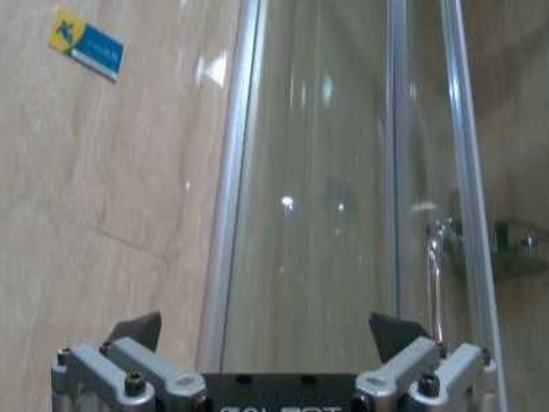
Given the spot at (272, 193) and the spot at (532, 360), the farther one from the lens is the spot at (532, 360).
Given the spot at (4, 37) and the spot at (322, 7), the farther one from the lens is the spot at (322, 7).
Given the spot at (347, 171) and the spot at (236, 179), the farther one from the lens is the spot at (236, 179).
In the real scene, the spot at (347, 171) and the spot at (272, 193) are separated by 7 inches, point to point.
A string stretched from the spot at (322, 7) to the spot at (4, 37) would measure 23 inches.
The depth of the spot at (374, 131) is 26 inches.
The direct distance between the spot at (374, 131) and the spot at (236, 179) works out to 12 inches.
